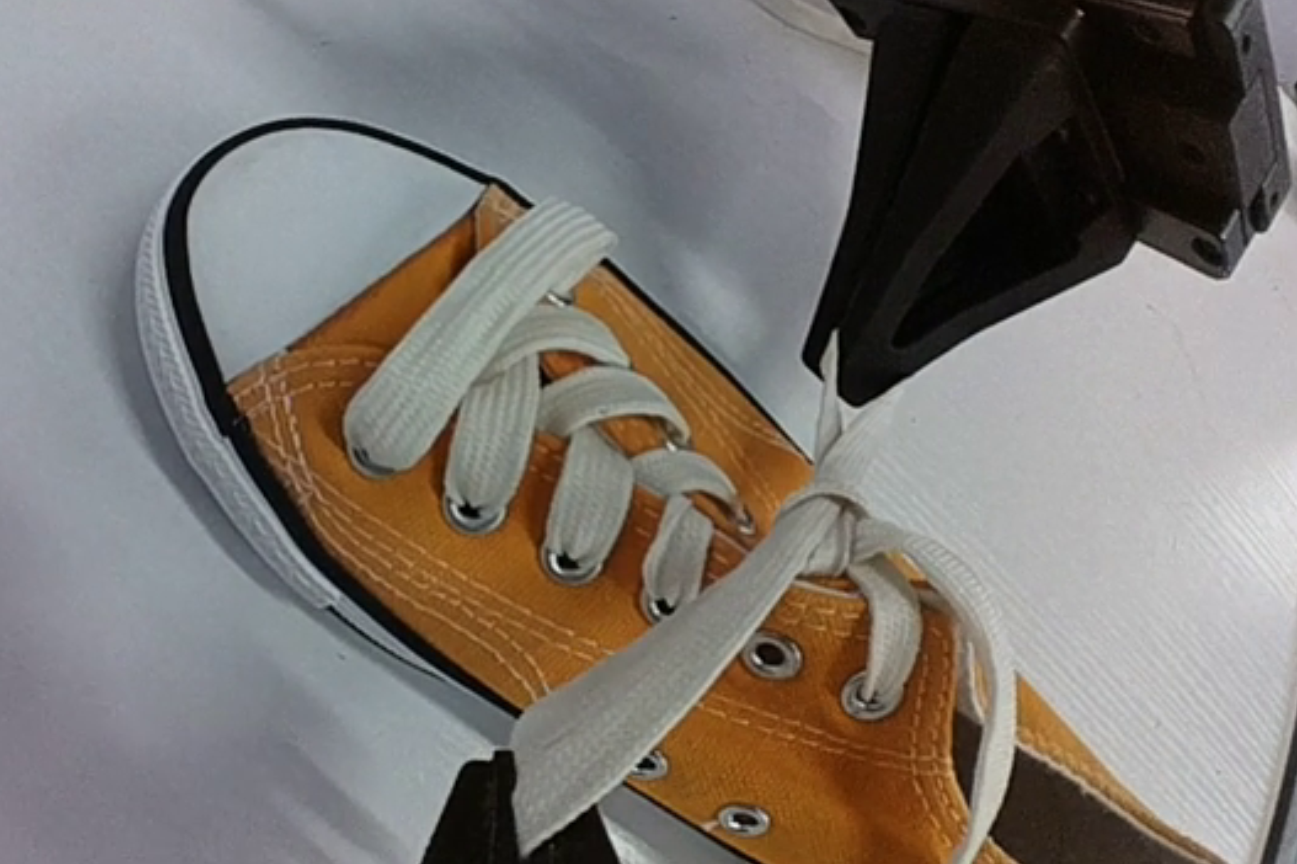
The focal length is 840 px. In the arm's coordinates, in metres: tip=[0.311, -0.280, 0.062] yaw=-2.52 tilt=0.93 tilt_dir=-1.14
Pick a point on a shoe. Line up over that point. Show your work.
Shoe: at (458, 432)
Where the gripper would land: (452, 772)
Error right in the image ≈ -0.008 m
Error up in the image ≈ 0.050 m
Image right, in the arm's axes = (cos(yaw), sin(yaw)) = (cos(-2.52), sin(-2.52)) = (-0.813, -0.582)
Image up, in the arm's axes = (-sin(yaw), cos(yaw)) = (0.582, -0.813)
Move = error right × image right + error up × image up = -0.008 × (-0.813, -0.582) + 0.050 × (0.582, -0.813) = (0.036, -0.036) m
Goal = tip + move = (0.311, -0.280) + (0.036, -0.036) = (0.347, -0.316) m
Length of the move = √(0.036² + (-0.036)²) = 0.051 m
Lined up before the move (within 0.02 m)? 0.051 ≥ 0.02, so no
